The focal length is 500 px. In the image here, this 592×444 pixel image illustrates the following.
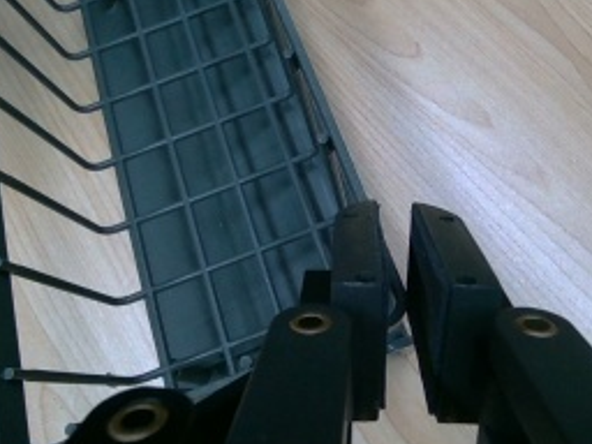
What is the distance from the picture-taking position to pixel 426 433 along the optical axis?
184mm

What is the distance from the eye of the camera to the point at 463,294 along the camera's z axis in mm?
75

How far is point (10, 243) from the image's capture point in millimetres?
247

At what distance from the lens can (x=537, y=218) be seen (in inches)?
7.91

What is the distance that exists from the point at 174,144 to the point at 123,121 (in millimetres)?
33

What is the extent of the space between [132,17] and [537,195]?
221 mm

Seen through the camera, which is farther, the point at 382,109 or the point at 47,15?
the point at 47,15

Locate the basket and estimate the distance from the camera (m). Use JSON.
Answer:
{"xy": [197, 206], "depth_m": 0.235}

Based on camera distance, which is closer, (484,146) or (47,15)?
(484,146)

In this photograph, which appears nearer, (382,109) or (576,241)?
(576,241)

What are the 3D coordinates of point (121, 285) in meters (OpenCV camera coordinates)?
(-0.075, 0.028, 0.229)

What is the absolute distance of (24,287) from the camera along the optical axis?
238 mm

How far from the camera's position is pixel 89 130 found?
0.859 ft

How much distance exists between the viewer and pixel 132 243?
228 millimetres

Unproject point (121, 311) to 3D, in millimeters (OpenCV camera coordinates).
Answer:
(-74, 38, 225)

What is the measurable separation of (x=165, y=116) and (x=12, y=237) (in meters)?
0.090

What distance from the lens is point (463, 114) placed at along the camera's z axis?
0.733 feet

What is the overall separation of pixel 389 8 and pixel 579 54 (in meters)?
0.094
